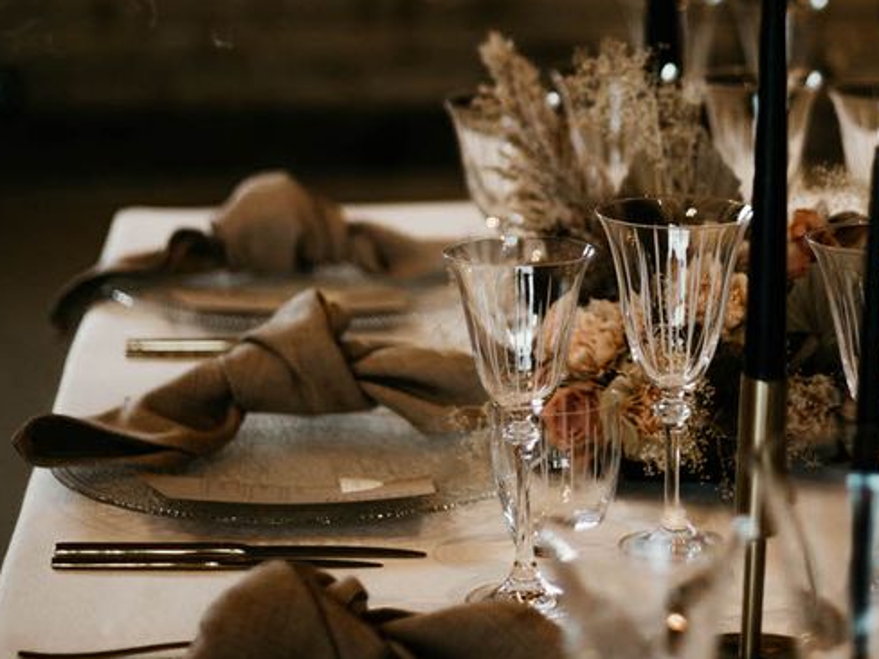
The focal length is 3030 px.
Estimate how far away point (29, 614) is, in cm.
171.8
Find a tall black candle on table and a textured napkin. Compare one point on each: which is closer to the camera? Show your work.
Tall black candle on table: pixel (867, 479), depth ≈ 140.4 cm
Textured napkin: pixel (263, 380), depth ≈ 201.0 cm
Compare the depths: 140.4 < 201.0
Answer: tall black candle on table
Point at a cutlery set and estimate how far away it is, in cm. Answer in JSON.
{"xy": [218, 555], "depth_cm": 180.0}
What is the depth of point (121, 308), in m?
2.352
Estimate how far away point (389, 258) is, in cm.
246.2
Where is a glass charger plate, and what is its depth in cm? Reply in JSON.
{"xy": [314, 470], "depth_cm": 196.2}
